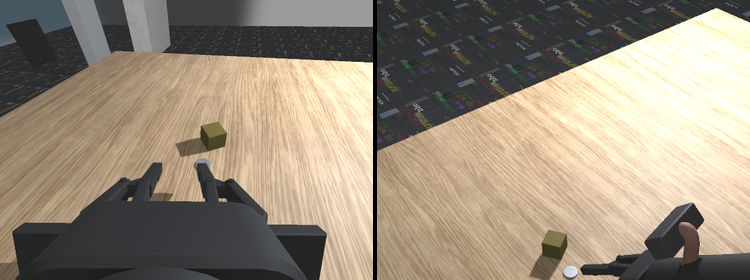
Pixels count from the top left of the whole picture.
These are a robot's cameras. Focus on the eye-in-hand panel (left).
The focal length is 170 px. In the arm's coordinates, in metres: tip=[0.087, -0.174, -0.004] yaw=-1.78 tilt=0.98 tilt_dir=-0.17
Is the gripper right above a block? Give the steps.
Block: pixel (213, 136)
Spot straight below the gripper: (181, 183)
Offset right in the image ~ 0.040 m
Offset up in the image ~ 0.048 m
Image right, in the arm's axes = (cos(yaw), sin(yaw)) = (cos(-1.78), sin(-1.78)) = (-0.208, -0.978)
Image up, in the arm's axes = (-sin(yaw), cos(yaw)) = (0.978, -0.208)
Move = offset right * image right + offset up * image up = 0.040 * (-0.208, -0.978) + 0.048 * (0.978, -0.208) = (0.039, -0.049) m
Goal = tip + move = (0.087, -0.174) + (0.039, -0.049) = (0.126, -0.223) m
Length of the move = sqrt(0.039**2 + (-0.049)**2) = 0.063 m
Lined up (within 0.02 m)? 0.063 >= 0.02, so no
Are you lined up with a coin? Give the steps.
Coin: pixel (203, 160)
Spot straight below the gripper: (181, 183)
Offset right in the image ~ 0.028 m
Offset up in the image ~ 0.029 m
Image right, in the arm's axes = (cos(yaw), sin(yaw)) = (cos(-1.78), sin(-1.78)) = (-0.208, -0.978)
Image up, in the arm's axes = (-sin(yaw), cos(yaw)) = (0.978, -0.208)
Move = offset right * image right + offset up * image up = 0.028 * (-0.208, -0.978) + 0.029 * (0.978, -0.208) = (0.023, -0.033) m
Goal = tip + move = (0.087, -0.174) + (0.023, -0.033) = (0.110, -0.207) m
Length of the move = sqrt(0.023**2 + (-0.033)**2) = 0.040 m
Lined up (within 0.02 m)? 0.040 >= 0.02, so no
